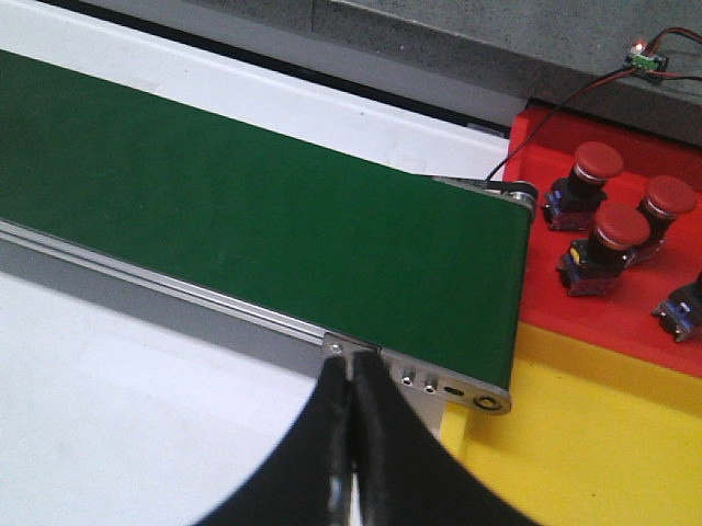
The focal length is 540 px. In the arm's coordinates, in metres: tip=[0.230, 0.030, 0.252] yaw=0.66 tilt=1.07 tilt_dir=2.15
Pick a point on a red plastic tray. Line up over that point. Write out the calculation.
Red plastic tray: at (615, 322)
Where the gripper would land: below the image
Offset right in the image: about 0.233 m
Offset up in the image: about 0.180 m
Image right, in the arm's axes = (cos(yaw), sin(yaw)) = (cos(0.66), sin(0.66)) = (0.790, 0.613)
Image up, in the arm's axes = (-sin(yaw), cos(yaw)) = (-0.613, 0.790)
Move = offset right * image right + offset up * image up = 0.233 * (0.790, 0.613) + 0.180 * (-0.613, 0.790) = (0.074, 0.285) m
Goal = tip + move = (0.230, 0.030) + (0.074, 0.285) = (0.304, 0.315) m
Length of the move = sqrt(0.074^2 + 0.285^2) = 0.294 m
Already lined up (within 0.02 m)? 0.294 >= 0.02, so no
